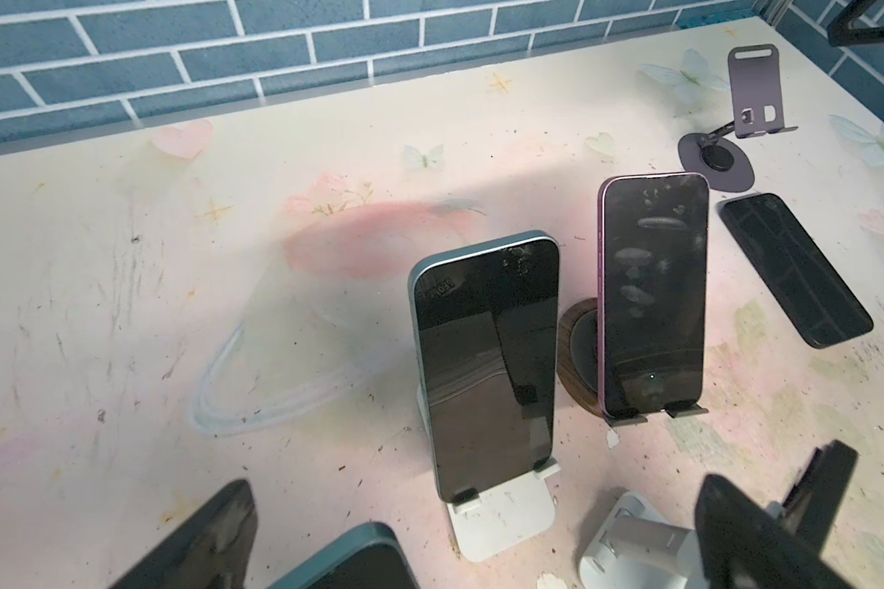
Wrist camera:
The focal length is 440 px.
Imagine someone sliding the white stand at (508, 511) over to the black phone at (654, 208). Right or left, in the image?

Right

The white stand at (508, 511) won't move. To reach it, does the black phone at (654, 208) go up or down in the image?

Down

